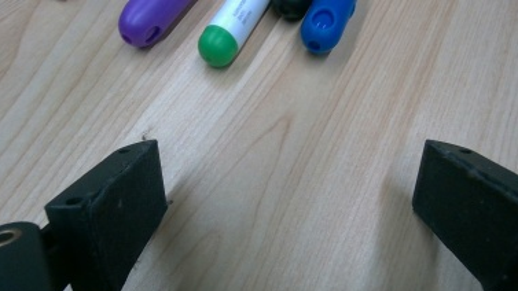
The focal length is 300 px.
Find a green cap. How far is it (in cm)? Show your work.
Position in the image: (217, 44)
Edges: (203, 33), (231, 61)
Size in the image = sqrt((231 - 203)^2 + (61 - 33)^2) = 40 px
Actual size: about 1.4 cm
Depth = focal length * actual size / size in the image = 300 * 1.4 / 40 = 10.5 cm
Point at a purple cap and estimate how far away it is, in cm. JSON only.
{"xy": [149, 15], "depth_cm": 11.5}
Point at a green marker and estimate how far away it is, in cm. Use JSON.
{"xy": [228, 30], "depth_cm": 11.1}
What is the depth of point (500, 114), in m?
0.11
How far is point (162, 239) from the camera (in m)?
0.09
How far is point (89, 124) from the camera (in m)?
0.11
